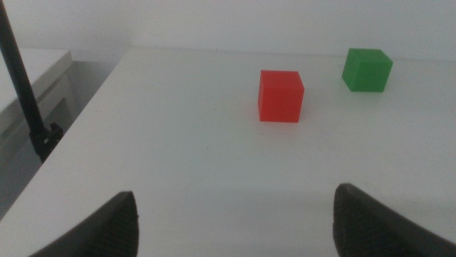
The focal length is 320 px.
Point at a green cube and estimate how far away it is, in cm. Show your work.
Pixel: (366, 70)
Edges: (343, 69), (390, 71)
Size in the image = √((390 - 343)² + (71 - 69)²) = 47 px
Physical size ≈ 7.1 cm
Distance = focal length · physical size / size in the image = 320 · 7.1 / 47 = 48.3 cm
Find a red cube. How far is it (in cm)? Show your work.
Pixel: (281, 96)
Edges: (280, 122), (282, 71)
Size in the image = √((282 - 280)² + (122 - 71)²) = 51 px
Physical size ≈ 6.9 cm
Distance = focal length · physical size / size in the image = 320 · 6.9 / 51 = 43.3 cm
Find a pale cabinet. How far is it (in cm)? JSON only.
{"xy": [38, 72], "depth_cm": 54.0}
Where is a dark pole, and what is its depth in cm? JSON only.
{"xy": [21, 89], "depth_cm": 43.6}
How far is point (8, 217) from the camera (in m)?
0.288
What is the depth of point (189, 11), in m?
0.594
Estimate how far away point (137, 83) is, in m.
0.515
